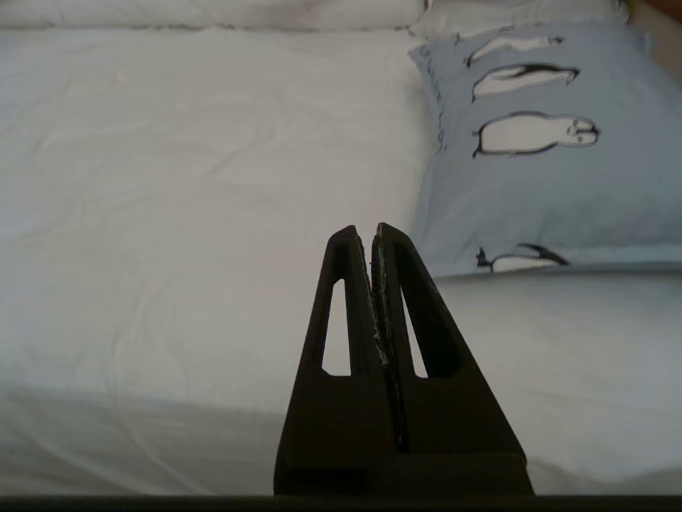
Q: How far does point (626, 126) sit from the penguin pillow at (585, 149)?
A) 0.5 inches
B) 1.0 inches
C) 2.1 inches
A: C
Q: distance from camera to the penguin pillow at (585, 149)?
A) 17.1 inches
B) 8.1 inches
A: A
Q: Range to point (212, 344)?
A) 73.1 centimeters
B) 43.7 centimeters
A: B
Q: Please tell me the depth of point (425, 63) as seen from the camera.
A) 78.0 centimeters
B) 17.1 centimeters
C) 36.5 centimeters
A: A
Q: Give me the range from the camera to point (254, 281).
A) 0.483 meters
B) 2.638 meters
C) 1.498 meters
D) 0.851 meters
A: A
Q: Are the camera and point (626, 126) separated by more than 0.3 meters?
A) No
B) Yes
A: B
